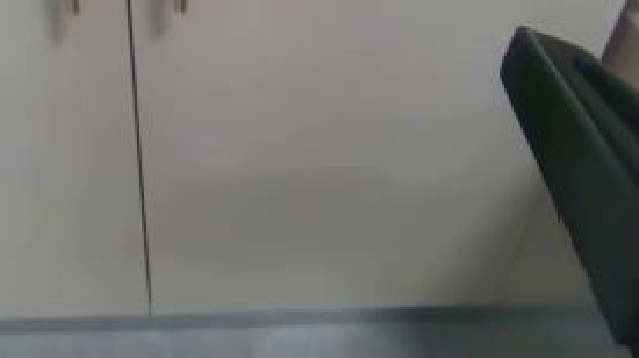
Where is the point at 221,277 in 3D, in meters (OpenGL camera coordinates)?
(-0.110, -0.107, -0.842)

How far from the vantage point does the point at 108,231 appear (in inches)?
29.54

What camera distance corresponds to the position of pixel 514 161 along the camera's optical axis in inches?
30.47

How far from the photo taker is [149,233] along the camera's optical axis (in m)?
0.764

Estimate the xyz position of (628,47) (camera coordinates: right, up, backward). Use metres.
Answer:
(0.255, 0.114, -0.691)

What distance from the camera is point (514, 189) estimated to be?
2.640 ft

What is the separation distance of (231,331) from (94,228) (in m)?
0.310

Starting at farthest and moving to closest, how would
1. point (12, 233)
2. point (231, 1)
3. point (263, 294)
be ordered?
1. point (263, 294)
2. point (12, 233)
3. point (231, 1)

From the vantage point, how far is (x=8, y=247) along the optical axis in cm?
74.6

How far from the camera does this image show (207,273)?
83.0 centimetres

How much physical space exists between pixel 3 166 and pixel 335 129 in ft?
0.999

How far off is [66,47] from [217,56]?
0.123 metres

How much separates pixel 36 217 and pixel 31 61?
0.650 ft

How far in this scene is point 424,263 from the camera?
87.8 centimetres

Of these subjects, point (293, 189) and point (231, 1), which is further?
point (293, 189)

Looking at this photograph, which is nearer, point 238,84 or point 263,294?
point 238,84

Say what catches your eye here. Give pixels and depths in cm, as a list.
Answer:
- cabinet doors (363, 15): 60.7 cm

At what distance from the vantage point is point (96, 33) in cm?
57.1
